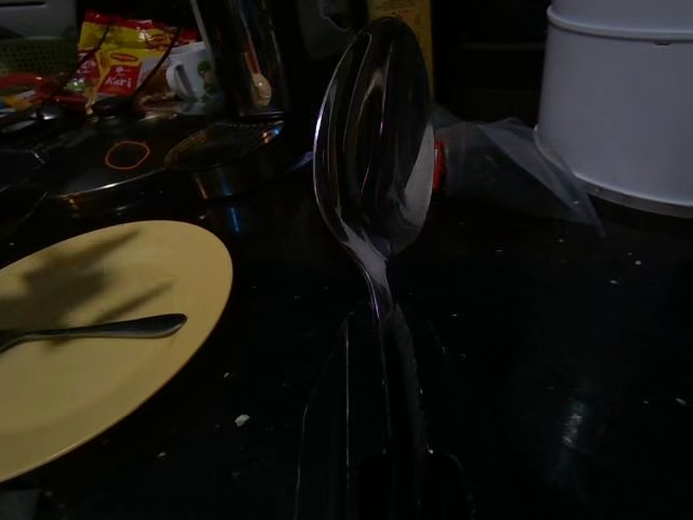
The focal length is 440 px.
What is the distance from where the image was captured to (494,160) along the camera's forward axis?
299 millimetres

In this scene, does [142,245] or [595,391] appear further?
[142,245]

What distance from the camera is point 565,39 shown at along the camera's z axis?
0.302 m

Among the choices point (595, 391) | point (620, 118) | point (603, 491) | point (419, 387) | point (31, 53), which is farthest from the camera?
point (31, 53)

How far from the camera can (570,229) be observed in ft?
0.949

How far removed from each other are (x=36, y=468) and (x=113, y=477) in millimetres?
30

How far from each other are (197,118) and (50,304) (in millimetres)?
340

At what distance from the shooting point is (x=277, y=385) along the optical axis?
224 millimetres

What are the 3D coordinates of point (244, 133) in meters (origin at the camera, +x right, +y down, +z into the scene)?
(-0.105, -0.117, 0.450)

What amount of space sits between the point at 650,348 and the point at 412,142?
16.3cm

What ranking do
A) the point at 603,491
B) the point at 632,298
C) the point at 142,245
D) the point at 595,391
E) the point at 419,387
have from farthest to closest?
the point at 142,245 > the point at 632,298 > the point at 595,391 > the point at 603,491 > the point at 419,387

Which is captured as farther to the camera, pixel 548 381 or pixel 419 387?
pixel 548 381

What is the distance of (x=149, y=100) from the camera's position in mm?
656

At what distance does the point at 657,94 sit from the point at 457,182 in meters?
0.128

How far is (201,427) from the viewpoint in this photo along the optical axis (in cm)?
20.9

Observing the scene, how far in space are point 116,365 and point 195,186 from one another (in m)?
0.211

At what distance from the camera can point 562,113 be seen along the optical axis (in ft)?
1.059

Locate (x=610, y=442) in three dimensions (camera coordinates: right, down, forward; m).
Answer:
(0.104, 0.077, 0.173)

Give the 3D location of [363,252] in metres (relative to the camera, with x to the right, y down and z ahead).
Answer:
(0.004, 0.001, 0.117)

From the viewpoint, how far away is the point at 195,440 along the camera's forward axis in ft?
0.669

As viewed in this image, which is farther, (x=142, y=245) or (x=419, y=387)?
(x=142, y=245)

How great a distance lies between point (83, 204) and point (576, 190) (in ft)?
1.447

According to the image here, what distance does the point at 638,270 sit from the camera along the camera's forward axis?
25.0 cm
